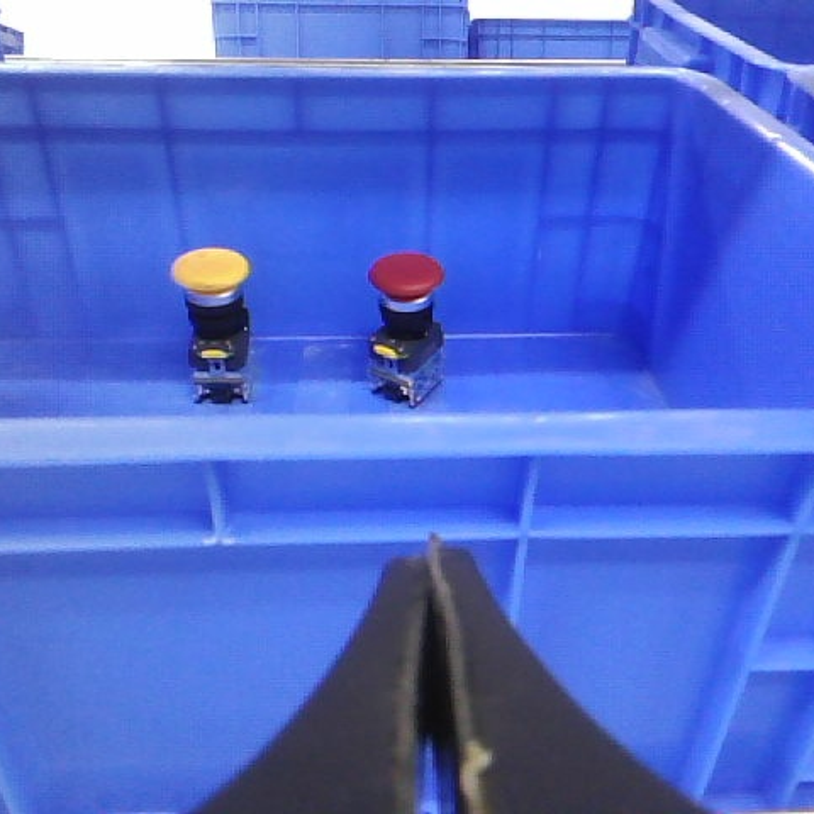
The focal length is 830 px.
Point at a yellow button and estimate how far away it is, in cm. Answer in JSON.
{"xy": [211, 272], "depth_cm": 42.3}
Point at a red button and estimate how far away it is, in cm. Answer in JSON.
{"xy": [404, 275], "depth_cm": 42.7}
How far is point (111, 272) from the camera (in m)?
0.482
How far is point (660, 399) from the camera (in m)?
0.471
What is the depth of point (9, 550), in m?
0.184
